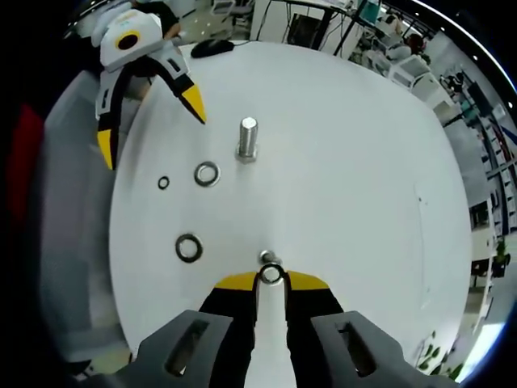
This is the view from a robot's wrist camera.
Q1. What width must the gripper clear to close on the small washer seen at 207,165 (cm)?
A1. 3.5 cm.

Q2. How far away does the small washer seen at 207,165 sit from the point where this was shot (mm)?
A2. 217 mm.

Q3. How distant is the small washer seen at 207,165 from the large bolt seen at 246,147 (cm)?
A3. 6.0 cm.

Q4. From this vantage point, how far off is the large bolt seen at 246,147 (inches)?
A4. 7.8 in.

